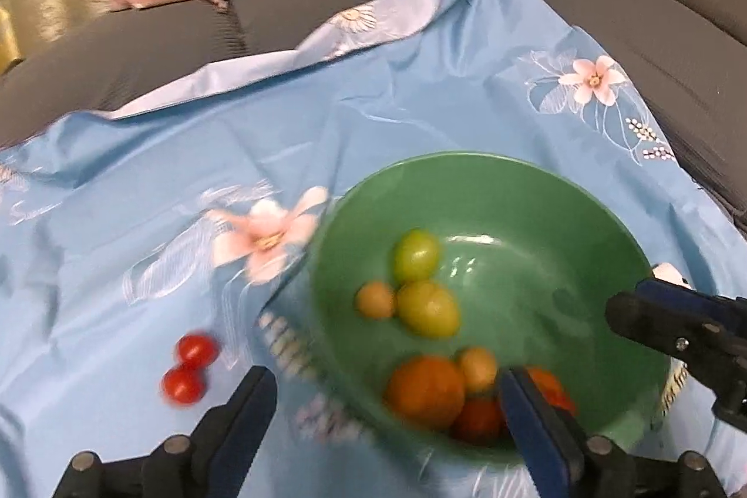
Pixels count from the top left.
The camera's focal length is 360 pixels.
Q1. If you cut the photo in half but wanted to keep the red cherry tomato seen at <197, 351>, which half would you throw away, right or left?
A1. Right

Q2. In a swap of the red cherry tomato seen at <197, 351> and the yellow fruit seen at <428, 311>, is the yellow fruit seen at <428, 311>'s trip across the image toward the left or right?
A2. Left

